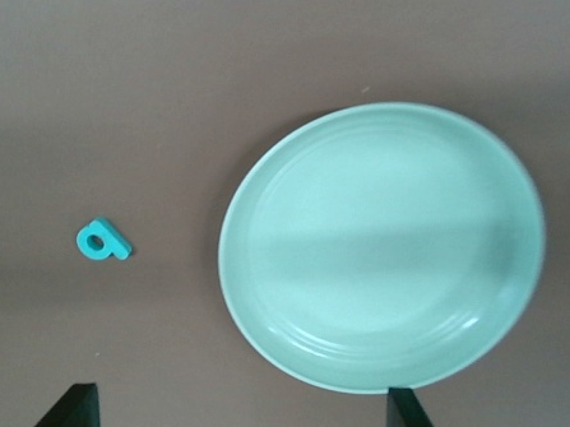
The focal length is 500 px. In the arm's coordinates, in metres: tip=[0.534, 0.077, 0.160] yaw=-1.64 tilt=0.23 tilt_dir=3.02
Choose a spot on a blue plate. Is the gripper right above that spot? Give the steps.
Blue plate: at (383, 236)
Spot straight below the gripper: (262, 224)
Offset right in the image ~ 0.078 m
Offset up in the image ~ -0.010 m
Image right, in the arm's axes = (cos(yaw), sin(yaw)) = (cos(-1.64), sin(-1.64)) = (-0.069, -0.998)
Image up, in the arm's axes = (-sin(yaw), cos(yaw)) = (0.998, -0.069)
Move = offset right * image right + offset up * image up = 0.078 * (-0.069, -0.998) + (-0.010) * (0.998, -0.069) = (-0.015, -0.077) m
Goal = tip + move = (0.534, 0.077) + (-0.015, -0.077) = (0.519, 0.000) m
Distance to move = sqrt((-0.015)**2 + (-0.077)**2) = 0.078 m
Lined up (within 0.02 m)? 0.078 >= 0.02, so no
